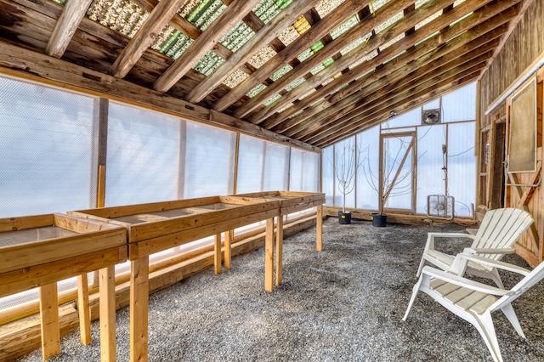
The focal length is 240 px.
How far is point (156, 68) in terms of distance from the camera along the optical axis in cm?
242

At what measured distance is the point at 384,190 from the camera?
6.66 metres

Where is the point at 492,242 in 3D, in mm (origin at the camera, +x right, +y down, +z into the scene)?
(2284, 638, 2441)

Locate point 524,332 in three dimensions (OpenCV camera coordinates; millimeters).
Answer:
(1890, 1134, 1763)

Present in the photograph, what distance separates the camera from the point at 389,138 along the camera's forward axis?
663cm

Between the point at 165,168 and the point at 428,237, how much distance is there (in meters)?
3.16

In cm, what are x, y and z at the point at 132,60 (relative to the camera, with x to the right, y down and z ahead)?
(-120, -103, 202)

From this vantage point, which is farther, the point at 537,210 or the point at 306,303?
the point at 537,210

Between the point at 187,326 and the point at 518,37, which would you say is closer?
the point at 187,326

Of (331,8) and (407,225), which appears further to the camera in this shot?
(407,225)

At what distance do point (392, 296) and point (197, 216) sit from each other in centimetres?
209

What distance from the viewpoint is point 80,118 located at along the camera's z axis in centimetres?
206

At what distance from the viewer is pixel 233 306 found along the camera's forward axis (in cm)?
222

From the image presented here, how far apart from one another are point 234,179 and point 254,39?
2055mm

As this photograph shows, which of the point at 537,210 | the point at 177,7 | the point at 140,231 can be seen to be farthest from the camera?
the point at 537,210

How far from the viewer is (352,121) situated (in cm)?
575

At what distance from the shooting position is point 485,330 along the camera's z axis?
1.43 m

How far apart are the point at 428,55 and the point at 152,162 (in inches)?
177

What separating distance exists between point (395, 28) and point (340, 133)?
3735 mm

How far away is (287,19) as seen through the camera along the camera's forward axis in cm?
209

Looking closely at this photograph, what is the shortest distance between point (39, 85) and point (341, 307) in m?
3.14

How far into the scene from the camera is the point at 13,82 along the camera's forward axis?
1.72 metres

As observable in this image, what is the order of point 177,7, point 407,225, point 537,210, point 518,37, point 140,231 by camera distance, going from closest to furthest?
point 140,231 < point 177,7 < point 537,210 < point 518,37 < point 407,225
